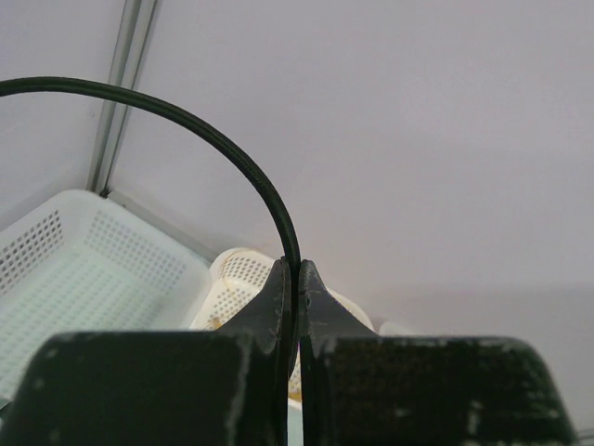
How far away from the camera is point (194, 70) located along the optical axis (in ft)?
1.711

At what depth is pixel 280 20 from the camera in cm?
45.1

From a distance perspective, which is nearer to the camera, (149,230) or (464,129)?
(464,129)

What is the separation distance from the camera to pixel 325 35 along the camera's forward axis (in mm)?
449

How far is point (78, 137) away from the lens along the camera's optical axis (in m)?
0.545

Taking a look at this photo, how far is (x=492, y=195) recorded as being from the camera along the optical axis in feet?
1.721

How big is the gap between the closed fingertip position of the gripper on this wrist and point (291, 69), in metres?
0.405

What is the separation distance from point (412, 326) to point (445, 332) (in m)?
0.067

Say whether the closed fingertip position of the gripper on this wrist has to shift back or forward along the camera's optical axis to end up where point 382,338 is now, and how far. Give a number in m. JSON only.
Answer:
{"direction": "back", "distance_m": 0.115}

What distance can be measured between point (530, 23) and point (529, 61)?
0.040 m

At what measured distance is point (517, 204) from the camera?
1.718 ft

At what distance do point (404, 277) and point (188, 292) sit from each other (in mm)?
384

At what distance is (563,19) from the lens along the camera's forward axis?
1.248 feet

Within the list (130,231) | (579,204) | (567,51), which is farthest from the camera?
(130,231)

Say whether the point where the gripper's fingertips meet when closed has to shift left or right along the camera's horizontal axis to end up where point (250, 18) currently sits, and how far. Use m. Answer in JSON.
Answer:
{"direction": "left", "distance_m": 0.062}

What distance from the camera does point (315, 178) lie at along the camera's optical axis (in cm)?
58.6

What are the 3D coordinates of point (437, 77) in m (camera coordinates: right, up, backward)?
(0.170, 0.183, -0.446)

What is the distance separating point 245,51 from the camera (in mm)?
486

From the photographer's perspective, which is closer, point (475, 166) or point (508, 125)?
point (508, 125)

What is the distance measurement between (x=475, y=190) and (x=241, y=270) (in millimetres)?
436

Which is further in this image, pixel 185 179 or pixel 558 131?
pixel 185 179

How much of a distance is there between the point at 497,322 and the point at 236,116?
606 millimetres

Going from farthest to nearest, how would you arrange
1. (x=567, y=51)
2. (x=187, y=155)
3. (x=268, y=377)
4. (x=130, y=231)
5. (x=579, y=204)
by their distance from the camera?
(x=187, y=155), (x=130, y=231), (x=579, y=204), (x=567, y=51), (x=268, y=377)

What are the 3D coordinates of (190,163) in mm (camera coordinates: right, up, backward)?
(-191, 108, -633)

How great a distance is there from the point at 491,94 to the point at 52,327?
0.661m

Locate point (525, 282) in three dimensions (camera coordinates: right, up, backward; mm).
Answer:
(383, -97, -610)

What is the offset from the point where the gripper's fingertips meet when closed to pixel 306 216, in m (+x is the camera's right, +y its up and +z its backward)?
(0.013, 0.035, -0.490)
